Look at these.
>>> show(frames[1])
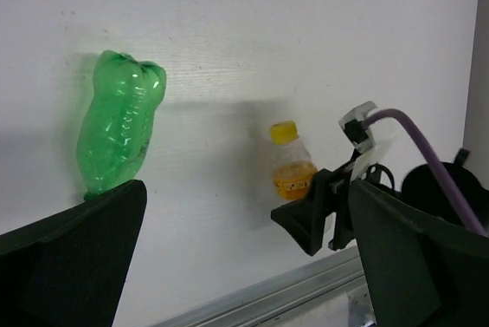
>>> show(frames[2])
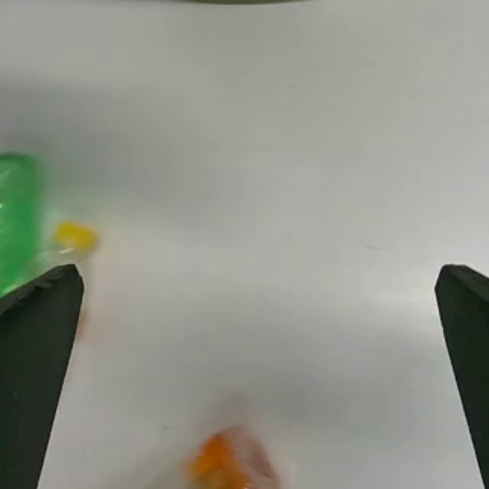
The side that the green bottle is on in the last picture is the left.
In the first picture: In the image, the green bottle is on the left.
